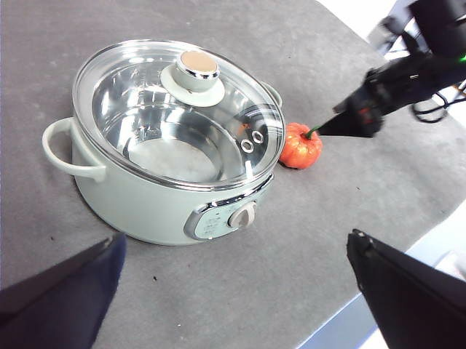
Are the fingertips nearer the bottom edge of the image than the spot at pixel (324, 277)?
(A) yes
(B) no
B
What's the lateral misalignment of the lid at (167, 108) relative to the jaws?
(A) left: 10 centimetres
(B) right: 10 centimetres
A
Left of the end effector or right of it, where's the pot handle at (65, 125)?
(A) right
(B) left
B
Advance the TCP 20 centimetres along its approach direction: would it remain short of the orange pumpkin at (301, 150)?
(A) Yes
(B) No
A
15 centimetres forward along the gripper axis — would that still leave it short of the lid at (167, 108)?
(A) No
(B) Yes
B
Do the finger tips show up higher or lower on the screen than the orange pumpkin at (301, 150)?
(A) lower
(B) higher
A
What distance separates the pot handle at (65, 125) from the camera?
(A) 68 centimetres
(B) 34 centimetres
B
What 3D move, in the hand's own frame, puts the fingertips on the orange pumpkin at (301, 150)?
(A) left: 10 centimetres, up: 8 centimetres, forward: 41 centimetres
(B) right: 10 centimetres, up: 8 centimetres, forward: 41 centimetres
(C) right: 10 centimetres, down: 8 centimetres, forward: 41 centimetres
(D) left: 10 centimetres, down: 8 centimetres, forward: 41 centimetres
C
